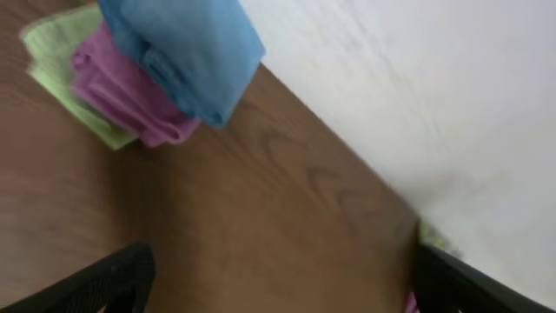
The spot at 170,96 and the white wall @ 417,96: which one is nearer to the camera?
the spot at 170,96
